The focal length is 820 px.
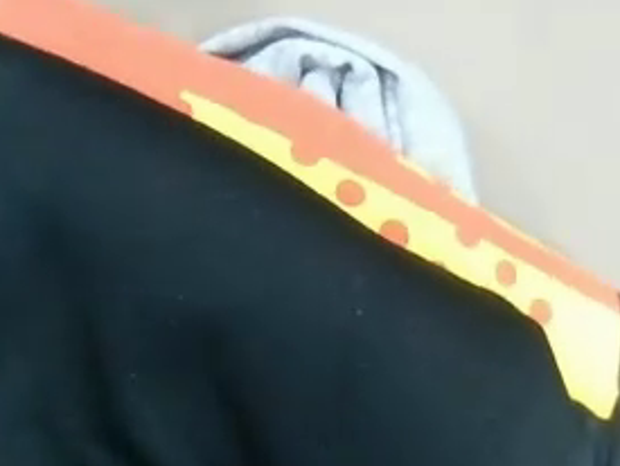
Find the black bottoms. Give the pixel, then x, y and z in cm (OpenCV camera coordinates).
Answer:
(129, 361), at (-3.0, 2.1, 13.3)

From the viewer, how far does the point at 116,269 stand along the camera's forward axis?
132mm

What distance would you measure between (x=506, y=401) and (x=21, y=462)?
0.09 meters

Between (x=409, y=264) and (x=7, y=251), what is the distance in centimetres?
6.9

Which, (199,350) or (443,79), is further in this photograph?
(443,79)

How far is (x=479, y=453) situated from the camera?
138 mm

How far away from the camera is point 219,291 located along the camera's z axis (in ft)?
0.43

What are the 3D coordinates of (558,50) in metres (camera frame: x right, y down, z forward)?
(0.079, -0.060, 0.253)

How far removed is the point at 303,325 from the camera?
0.13m

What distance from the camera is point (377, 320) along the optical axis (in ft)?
0.44

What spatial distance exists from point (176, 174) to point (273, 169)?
0.02m

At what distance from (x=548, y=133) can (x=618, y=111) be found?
1.09 inches

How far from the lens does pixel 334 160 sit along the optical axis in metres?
0.17

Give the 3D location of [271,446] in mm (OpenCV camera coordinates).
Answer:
(-6, 37, 137)

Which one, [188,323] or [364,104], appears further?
[364,104]

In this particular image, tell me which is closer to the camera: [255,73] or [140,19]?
[255,73]

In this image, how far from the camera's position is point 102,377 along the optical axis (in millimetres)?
134

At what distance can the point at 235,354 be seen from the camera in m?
0.13
